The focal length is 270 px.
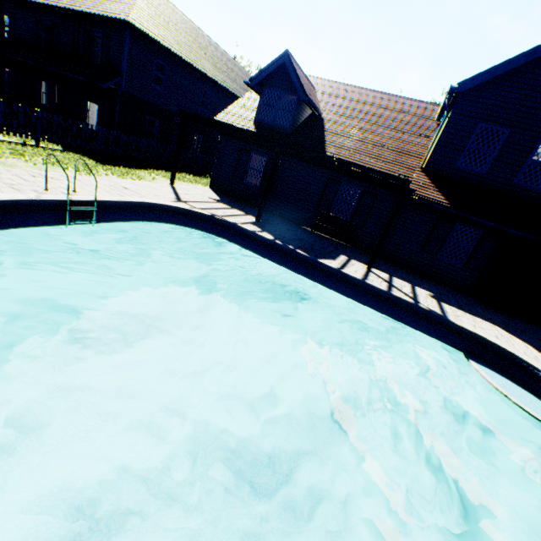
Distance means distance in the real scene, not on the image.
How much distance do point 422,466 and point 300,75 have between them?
14846 millimetres

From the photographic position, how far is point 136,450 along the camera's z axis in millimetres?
4457

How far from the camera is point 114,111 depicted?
17.3m

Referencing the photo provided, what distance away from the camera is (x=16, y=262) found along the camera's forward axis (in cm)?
628

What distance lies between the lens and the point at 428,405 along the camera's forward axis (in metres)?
6.26

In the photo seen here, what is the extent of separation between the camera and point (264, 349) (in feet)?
25.9

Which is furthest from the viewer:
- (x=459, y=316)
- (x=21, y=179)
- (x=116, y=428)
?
(x=459, y=316)

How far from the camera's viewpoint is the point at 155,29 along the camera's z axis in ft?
57.7

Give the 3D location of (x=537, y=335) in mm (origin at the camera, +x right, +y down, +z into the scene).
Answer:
(8889, 2155, 9016)

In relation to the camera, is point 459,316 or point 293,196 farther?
point 293,196

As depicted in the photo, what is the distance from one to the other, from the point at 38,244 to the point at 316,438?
7852mm

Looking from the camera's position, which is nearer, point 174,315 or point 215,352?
point 215,352

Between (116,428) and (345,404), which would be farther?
(345,404)

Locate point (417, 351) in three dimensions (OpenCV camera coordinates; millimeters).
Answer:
(4342, 2390, 8008)

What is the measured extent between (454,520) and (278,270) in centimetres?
700

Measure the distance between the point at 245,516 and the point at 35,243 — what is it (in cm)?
724

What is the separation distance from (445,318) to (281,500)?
6.07m

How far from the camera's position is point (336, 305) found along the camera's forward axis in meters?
8.73

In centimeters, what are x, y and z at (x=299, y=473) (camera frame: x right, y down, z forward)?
(53, 373, 496)

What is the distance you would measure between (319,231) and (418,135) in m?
6.49

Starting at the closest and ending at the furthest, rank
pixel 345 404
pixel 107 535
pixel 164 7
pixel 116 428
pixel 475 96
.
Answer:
pixel 107 535 < pixel 116 428 < pixel 345 404 < pixel 475 96 < pixel 164 7

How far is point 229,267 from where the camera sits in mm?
10148

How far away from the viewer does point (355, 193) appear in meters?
12.7
